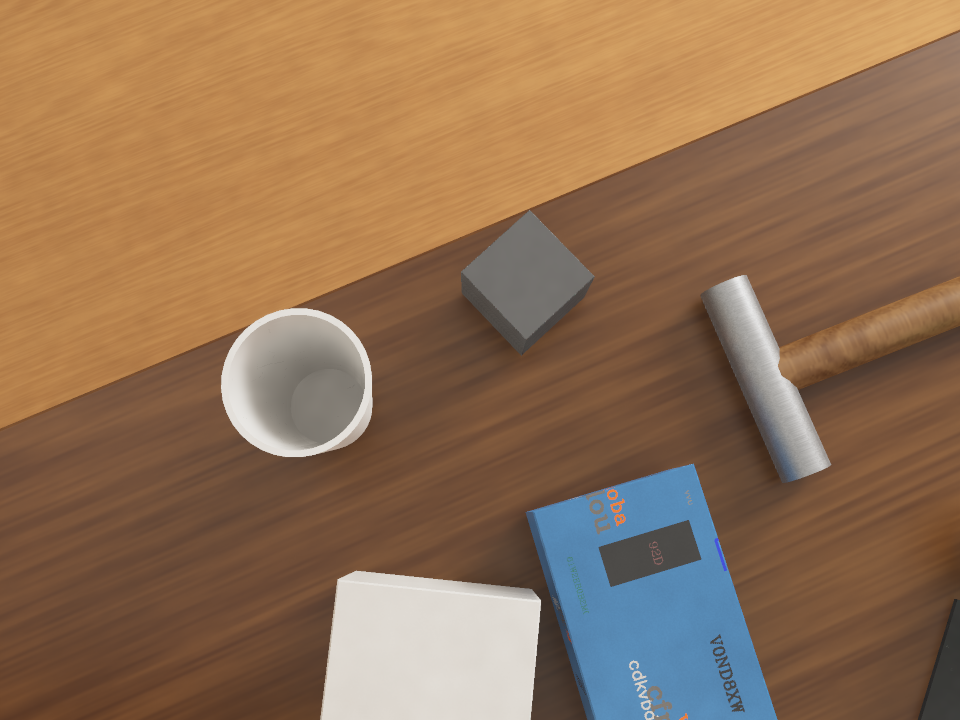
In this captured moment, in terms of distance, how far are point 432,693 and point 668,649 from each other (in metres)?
0.111

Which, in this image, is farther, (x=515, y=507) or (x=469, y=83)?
(x=469, y=83)

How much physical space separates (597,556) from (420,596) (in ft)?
0.279

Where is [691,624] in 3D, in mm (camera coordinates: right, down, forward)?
(99, 123, 450)

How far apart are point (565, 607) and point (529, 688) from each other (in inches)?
1.59

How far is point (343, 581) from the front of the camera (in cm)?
44.2

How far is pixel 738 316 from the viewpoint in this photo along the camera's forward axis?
1.678 ft

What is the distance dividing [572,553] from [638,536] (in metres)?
0.032

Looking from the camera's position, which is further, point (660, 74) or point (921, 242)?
point (660, 74)

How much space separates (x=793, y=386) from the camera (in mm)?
510

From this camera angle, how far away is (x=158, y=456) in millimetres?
523

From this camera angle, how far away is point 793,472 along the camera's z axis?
1.647 ft

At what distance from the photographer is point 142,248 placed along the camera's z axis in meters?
1.316

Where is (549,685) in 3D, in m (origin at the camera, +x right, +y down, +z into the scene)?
(0.036, 0.171, 0.506)

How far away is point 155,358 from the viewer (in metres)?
1.292

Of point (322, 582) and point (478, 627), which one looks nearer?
point (478, 627)

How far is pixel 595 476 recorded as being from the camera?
524 millimetres
